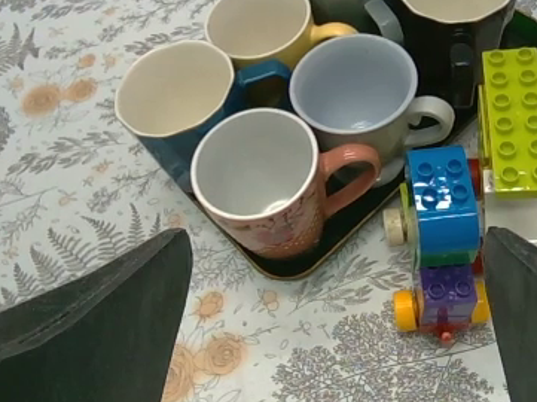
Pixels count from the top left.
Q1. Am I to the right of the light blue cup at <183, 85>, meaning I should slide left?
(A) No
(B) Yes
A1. B

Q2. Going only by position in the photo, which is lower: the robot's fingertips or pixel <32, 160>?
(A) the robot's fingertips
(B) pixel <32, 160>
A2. A

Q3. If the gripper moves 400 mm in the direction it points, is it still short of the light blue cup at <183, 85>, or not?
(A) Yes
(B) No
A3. B

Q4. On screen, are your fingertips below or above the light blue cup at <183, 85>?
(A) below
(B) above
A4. A

